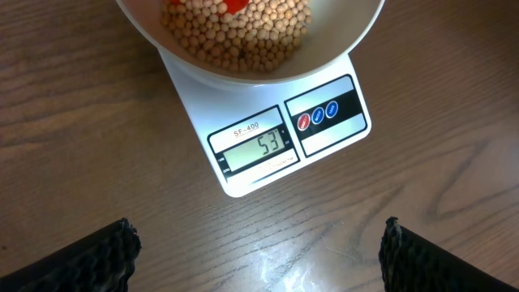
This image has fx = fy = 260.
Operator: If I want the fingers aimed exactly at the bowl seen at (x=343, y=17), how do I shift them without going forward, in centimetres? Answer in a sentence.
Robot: Translate 5.8 cm right and 7.3 cm up.
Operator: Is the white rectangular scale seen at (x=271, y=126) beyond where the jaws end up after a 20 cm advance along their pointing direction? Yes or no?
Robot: No
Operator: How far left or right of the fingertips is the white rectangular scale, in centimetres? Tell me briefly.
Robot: From here, 0.9 cm right.
